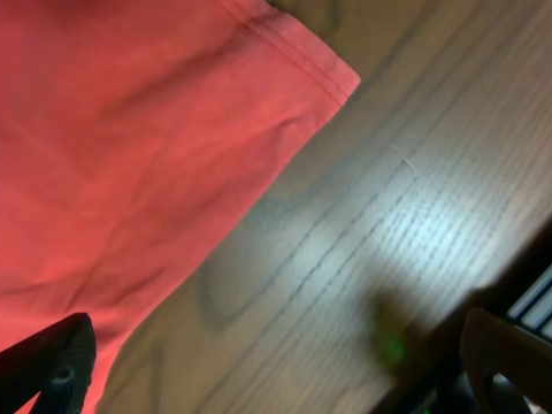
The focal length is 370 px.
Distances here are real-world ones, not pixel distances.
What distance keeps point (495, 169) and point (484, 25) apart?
91mm

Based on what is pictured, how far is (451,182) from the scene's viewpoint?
253 millimetres

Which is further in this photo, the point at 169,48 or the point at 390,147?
the point at 390,147

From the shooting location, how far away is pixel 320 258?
0.27m

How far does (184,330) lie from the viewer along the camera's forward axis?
292mm

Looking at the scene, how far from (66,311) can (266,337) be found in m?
0.15

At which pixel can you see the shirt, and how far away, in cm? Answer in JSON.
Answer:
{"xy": [60, 150], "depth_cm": 24.0}

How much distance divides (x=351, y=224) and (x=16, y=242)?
0.24m

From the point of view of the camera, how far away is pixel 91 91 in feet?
0.75

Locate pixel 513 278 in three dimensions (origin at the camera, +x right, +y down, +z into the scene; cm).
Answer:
(18.0, 5.4, 28.1)

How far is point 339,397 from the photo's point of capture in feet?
1.05

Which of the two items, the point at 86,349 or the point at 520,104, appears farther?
the point at 520,104

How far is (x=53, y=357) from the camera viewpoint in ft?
0.27

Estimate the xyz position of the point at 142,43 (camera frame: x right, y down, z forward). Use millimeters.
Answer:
(-79, -97, 219)

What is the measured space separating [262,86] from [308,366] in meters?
0.22

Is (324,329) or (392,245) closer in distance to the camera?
(392,245)

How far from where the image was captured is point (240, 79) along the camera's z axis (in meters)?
0.23

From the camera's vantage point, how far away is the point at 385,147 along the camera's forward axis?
0.24 meters
